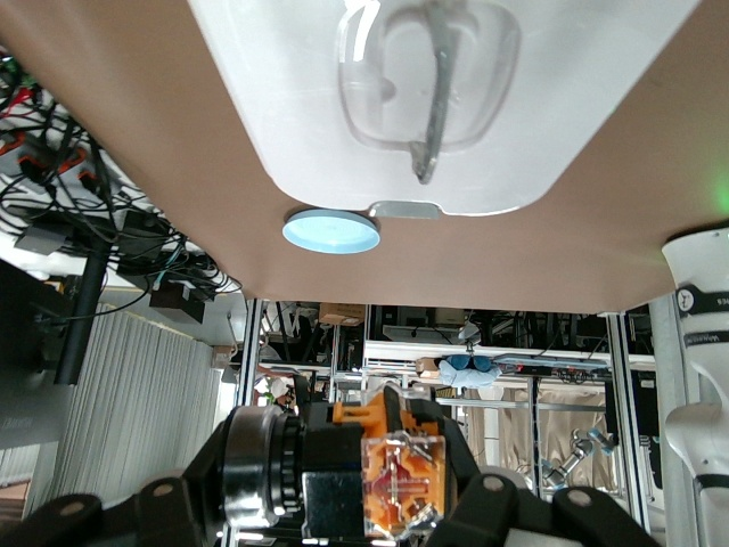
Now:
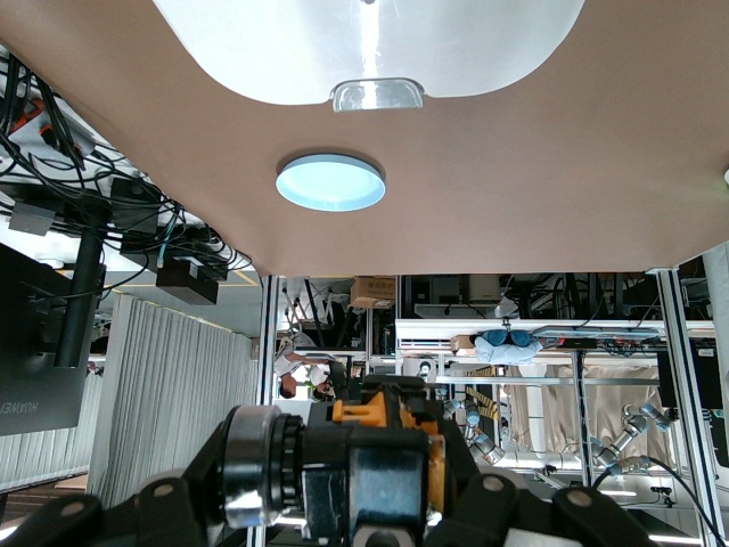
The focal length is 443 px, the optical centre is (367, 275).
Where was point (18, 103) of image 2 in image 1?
[67, 153]
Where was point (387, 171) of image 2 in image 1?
[383, 225]
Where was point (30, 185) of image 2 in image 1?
[43, 210]
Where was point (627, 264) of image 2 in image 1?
[581, 308]
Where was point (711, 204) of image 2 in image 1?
[651, 267]
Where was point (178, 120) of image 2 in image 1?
[206, 175]
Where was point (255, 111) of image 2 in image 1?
hidden
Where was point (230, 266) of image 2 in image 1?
[220, 289]
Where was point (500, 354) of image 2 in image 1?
[462, 378]
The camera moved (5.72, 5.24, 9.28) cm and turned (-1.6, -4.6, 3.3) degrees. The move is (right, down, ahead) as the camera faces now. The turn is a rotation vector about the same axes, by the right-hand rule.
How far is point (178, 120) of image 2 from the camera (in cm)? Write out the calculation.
Match in image 1: (206, 175)
Lens distortion: small
Corrected for the turn = (206, 175) rotated by (1.6, 4.6, -3.3) degrees = (239, 173)
Shift in x = 239 - 178 = 61 px
Pixels from centre = 239 - 367 = -128 px
Depth = (focal length × move right - pixels from centre × move ahead) / shift = (443 × 5.72 - (-128) × 9.28) / 61 = (2533.96 - (-1187.84)) / 61 = 3721.8 / 61 = 61.0 cm
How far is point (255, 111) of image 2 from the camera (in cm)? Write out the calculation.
Match in image 1: hidden, so can't triangulate
Depth ≈ 57.7 cm
